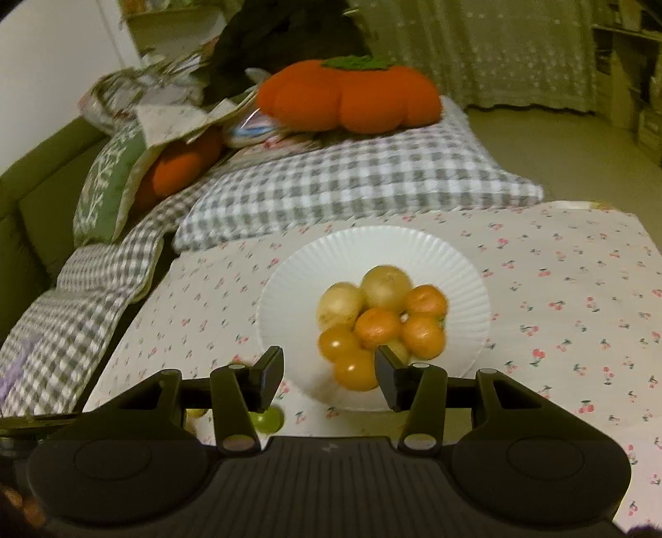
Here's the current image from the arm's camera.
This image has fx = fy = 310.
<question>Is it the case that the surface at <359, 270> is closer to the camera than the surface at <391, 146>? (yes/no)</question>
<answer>Yes</answer>
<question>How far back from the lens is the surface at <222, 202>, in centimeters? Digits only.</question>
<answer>48.1</answer>
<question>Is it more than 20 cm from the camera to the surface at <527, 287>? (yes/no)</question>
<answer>Yes</answer>
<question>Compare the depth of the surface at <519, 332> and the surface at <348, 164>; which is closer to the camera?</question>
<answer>surface at <519, 332></answer>
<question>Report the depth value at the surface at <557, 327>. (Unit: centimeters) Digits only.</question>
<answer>22.4</answer>
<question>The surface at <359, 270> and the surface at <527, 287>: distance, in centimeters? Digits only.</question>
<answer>18.2</answer>
